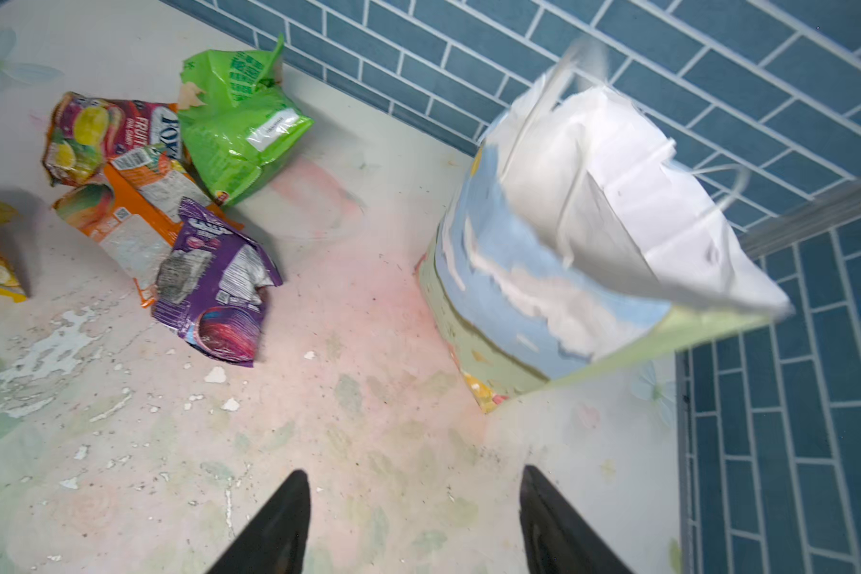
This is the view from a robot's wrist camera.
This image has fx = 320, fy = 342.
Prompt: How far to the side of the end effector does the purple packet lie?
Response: left by 21.1 cm

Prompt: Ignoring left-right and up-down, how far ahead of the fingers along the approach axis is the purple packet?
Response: 26.3 cm

